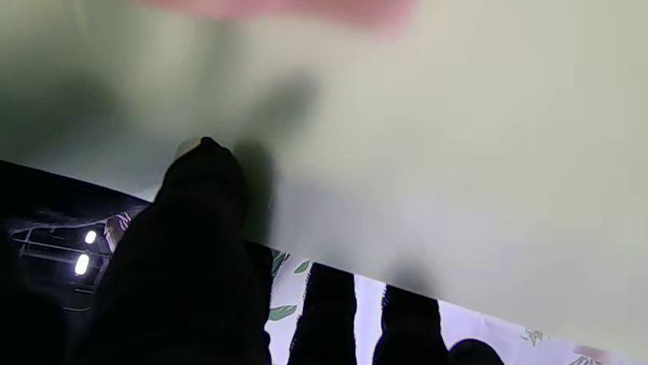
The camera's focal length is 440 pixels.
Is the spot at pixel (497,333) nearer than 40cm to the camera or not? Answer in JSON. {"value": false}
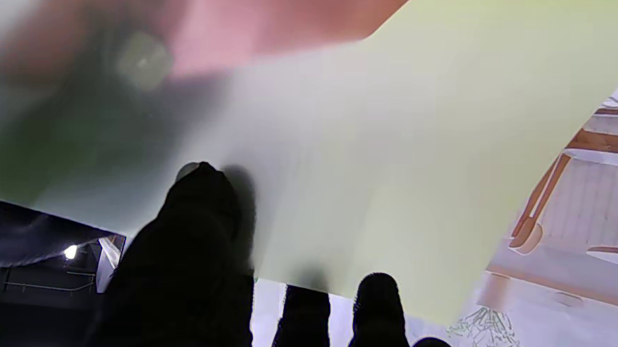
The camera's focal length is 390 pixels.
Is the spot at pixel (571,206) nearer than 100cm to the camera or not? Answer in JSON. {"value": true}
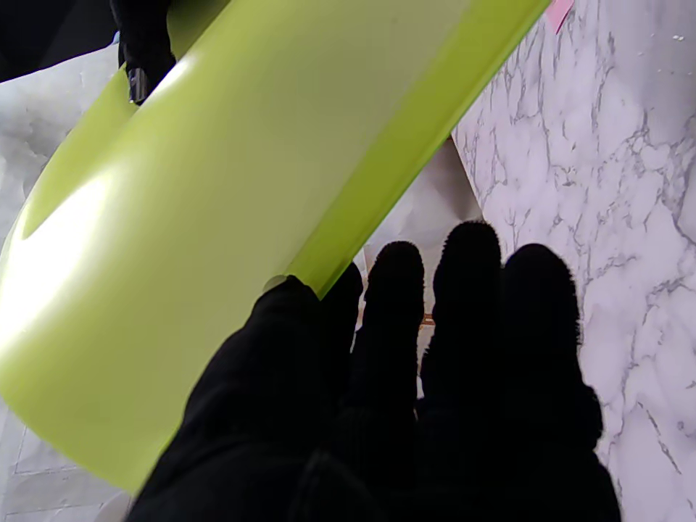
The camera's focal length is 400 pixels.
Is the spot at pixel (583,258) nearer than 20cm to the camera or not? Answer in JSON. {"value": false}
